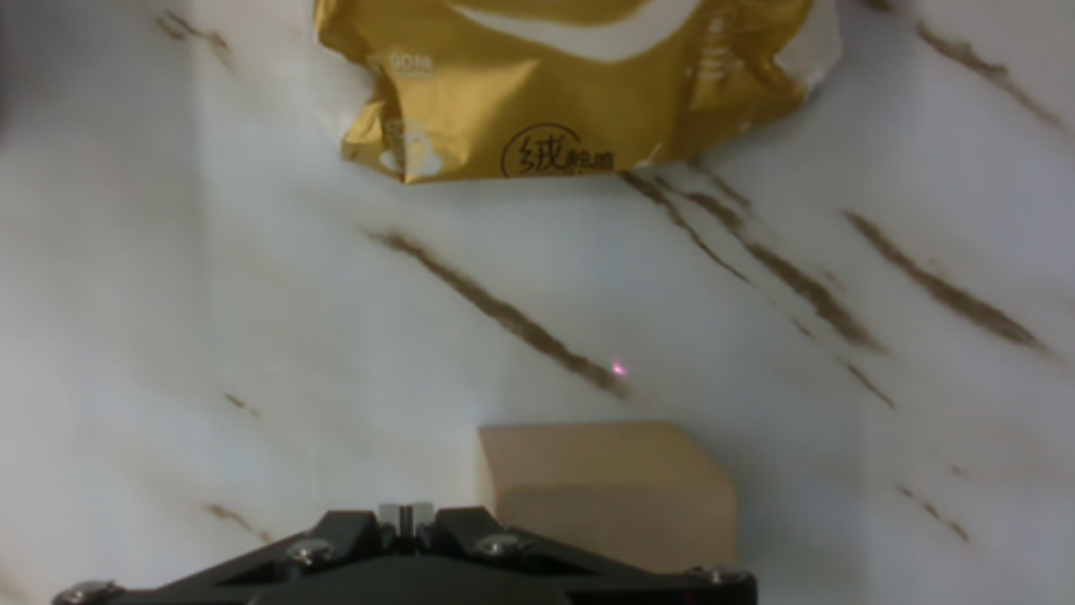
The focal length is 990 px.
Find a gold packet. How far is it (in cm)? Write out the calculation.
Position in the image: (577, 18)
Edges: (315, 22), (834, 22)
Size in pixels = 834 - 315 = 519 px
Physical size ~ 13.3 cm
Distance from the camera = focal length * physical size / size in pixels = 990 * 13.3 / 519 = 25.4 cm
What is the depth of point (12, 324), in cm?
29.4
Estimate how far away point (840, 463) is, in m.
0.301
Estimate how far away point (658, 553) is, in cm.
24.0
